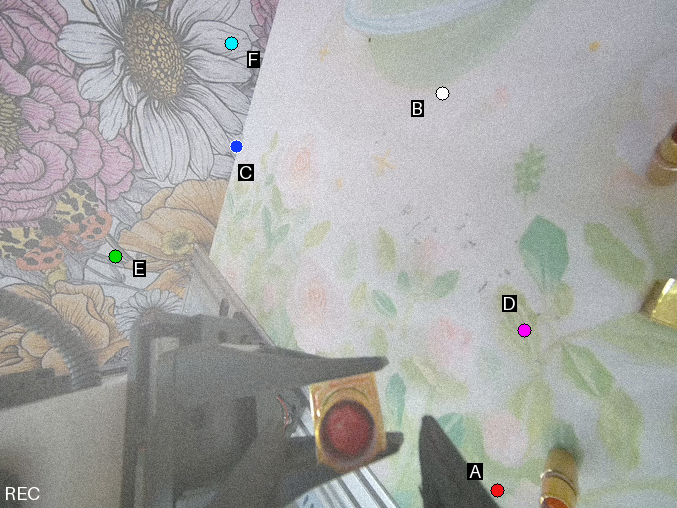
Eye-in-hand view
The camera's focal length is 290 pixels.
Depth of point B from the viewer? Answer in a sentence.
The depth is 28 cm.
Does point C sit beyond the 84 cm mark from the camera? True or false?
false
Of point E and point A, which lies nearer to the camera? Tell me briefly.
Should be point A.
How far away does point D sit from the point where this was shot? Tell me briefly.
22 cm or so.
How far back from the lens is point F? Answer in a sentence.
It's roughly 50 cm from the lens.
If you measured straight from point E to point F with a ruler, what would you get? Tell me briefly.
roughly 40 cm
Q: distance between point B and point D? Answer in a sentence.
It's about 21 cm.
